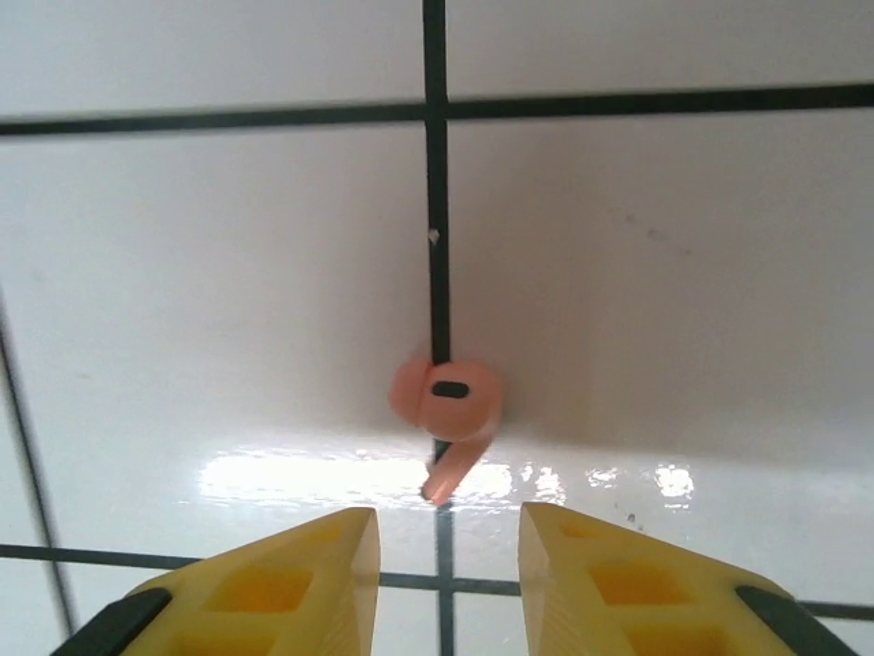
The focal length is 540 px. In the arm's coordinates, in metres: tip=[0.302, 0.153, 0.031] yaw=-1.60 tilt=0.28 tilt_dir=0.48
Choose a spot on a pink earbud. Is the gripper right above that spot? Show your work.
Pink earbud: at (447, 397)
Spot straight below the gripper: (460, 476)
Error right in the image ~ -0.002 m
Error up in the image ~ 0.019 m
Image right, in the arm's axes = (cos(yaw), sin(yaw)) = (cos(-1.60), sin(-1.60)) = (-0.029, -1.000)
Image up, in the arm's axes = (-sin(yaw), cos(yaw)) = (1.000, -0.029)
Move = error right * image right + error up * image up = -0.002 * (-0.029, -1.000) + 0.019 * (1.000, -0.029) = (0.019, 0.001) m
Goal = tip + move = (0.302, 0.153) + (0.019, 0.001) = (0.321, 0.154) m
Length of the move = sqrt(0.019**2 + 0.001**2) = 0.019 m
Lined up (within 0.02 m)? 0.019 < 0.02, so yes
